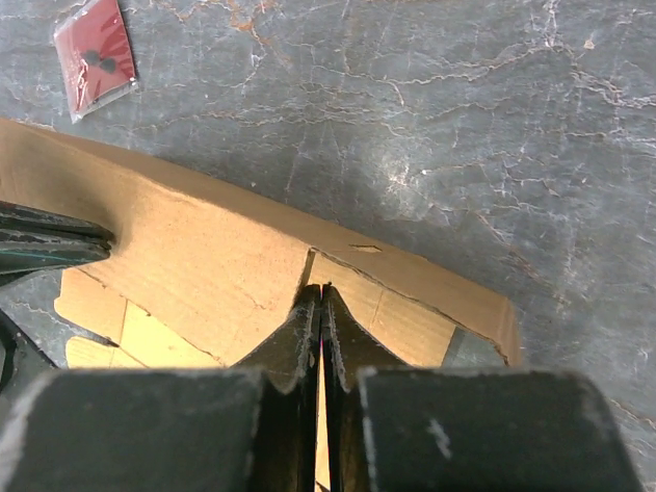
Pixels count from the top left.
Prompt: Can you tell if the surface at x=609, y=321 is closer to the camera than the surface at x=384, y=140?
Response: yes

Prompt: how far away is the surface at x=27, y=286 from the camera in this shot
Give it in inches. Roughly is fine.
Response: about 14 inches

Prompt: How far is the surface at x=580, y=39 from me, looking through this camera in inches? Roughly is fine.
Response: about 6 inches

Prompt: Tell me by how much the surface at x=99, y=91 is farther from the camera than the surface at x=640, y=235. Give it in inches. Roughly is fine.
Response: about 5 inches

